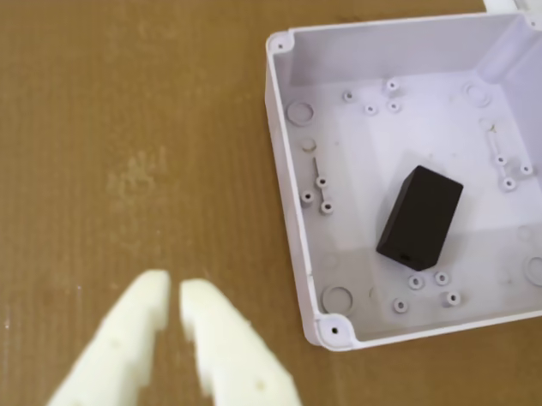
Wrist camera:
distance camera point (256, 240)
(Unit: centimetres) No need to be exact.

around 28 cm

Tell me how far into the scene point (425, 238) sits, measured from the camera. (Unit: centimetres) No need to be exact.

around 28 cm

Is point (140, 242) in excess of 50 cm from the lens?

no

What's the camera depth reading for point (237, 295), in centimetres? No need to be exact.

around 28 cm

